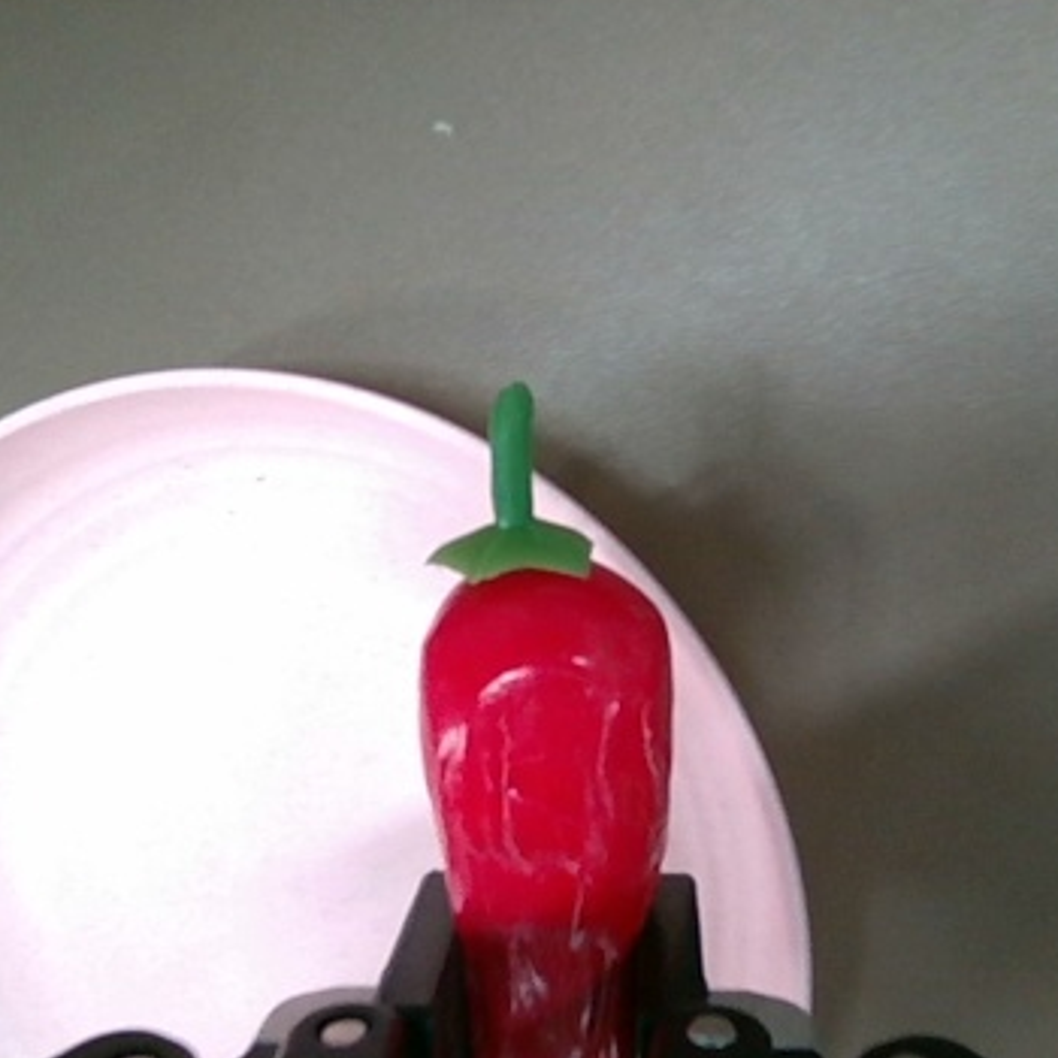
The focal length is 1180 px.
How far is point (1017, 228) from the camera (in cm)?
19.4
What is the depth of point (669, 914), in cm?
14.8
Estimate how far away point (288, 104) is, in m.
0.215
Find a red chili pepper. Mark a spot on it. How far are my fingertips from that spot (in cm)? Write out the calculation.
Where the fingertips would meet: at (555, 942), depth ≈ 16.4 cm
Red chili pepper: at (545, 760), depth ≈ 13.2 cm
Ahead = object depth - fingertip depth = 13.2 - 16.4 = -3.2 cm
Right of the fingertips ≈ 0.1 cm
Down from the fingertips ≈ -3.3 cm
Total distance = sqrt(ahead^2 + right^2 + down^2) = sqrt((-3.2)^2 + 0.1^2 + (-3.3)^2) = 4.6 cm
